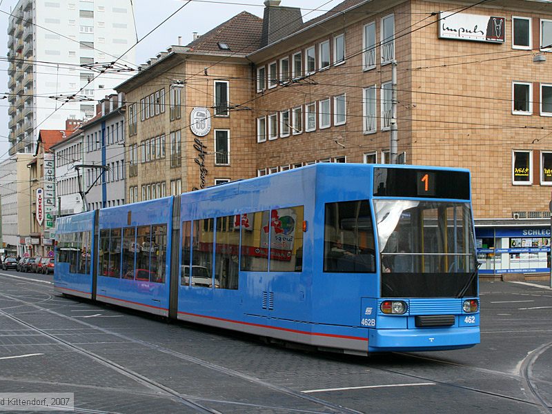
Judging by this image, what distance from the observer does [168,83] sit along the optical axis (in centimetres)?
5584

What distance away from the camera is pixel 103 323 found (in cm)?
1976

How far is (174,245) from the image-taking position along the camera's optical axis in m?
19.0

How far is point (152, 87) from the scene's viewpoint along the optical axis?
59550 millimetres

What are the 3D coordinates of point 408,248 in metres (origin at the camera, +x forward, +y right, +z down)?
(11.67, 1.86, 0.58)

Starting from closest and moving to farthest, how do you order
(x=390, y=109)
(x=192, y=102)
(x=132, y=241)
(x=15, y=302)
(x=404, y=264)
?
1. (x=404, y=264)
2. (x=132, y=241)
3. (x=15, y=302)
4. (x=390, y=109)
5. (x=192, y=102)

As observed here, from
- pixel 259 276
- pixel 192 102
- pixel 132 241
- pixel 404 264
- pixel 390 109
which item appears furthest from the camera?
pixel 192 102

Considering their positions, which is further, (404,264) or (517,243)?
(517,243)

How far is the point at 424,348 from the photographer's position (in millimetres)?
11526

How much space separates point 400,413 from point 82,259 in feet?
69.0

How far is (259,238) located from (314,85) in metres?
30.0

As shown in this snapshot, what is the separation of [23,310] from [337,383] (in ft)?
54.3

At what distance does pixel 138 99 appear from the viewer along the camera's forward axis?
6329cm

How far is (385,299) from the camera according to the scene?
37.7ft

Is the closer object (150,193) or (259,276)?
(259,276)

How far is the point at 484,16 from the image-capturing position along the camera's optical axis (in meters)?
38.2

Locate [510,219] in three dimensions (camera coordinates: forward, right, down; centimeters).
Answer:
(3946, 1110, 57)

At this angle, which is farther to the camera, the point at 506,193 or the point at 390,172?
the point at 506,193

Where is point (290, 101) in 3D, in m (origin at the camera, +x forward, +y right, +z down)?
(46.79, 0.80, -5.92)

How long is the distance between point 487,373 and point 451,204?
8.14 feet

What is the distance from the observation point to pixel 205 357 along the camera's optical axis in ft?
43.0

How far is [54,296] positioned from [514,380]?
2502cm

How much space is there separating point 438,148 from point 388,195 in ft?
84.7
